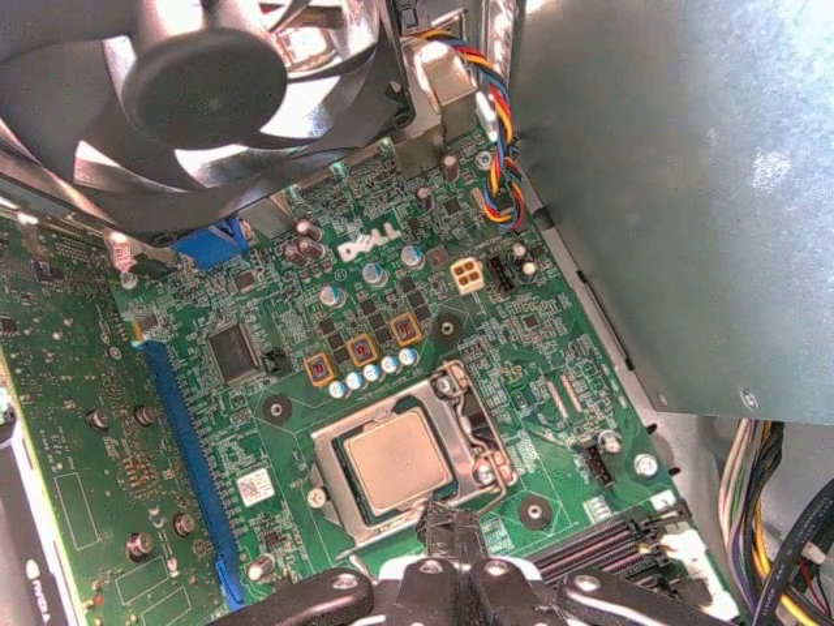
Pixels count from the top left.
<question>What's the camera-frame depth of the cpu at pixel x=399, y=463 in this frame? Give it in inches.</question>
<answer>Its depth is about 7.7in.</answer>
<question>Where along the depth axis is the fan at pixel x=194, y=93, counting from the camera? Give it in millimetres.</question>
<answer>Approximately 115mm.</answer>
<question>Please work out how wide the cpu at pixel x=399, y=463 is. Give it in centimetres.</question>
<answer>About 3.4cm.</answer>
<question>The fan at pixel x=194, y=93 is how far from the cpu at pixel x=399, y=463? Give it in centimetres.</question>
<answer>My estimate is 13.9cm.</answer>
